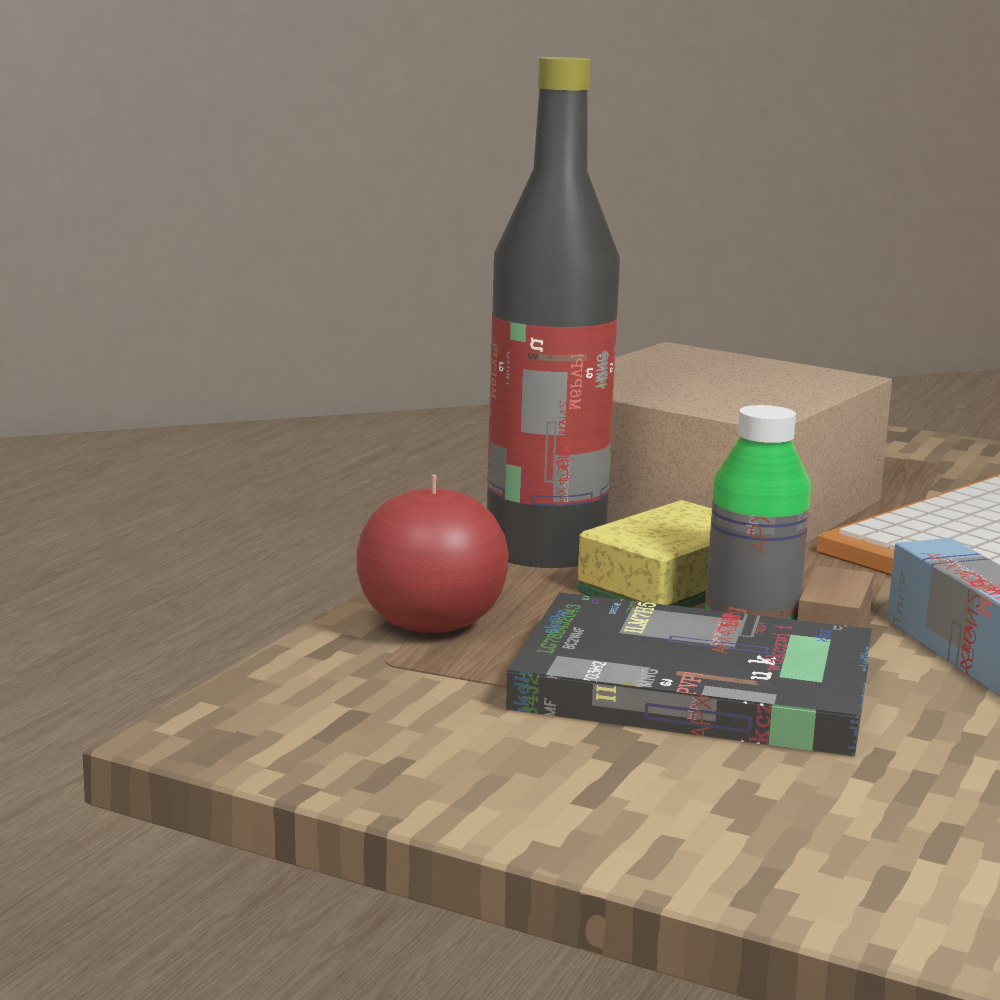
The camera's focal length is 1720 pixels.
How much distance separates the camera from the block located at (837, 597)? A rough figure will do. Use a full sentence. From the lens, the block located at (837, 597) is about 94cm away.
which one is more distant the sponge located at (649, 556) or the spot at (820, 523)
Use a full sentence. Of the sponge located at (649, 556) and the spot at (820, 523), the one with the larger depth is the spot at (820, 523).
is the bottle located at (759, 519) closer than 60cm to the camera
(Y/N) N
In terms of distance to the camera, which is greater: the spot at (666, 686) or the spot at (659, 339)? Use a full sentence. Of the two, the spot at (666, 686) and the spot at (659, 339), the farther is the spot at (659, 339).
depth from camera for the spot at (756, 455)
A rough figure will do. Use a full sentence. In this image, the depth of the spot at (756, 455) is roughly 92cm.
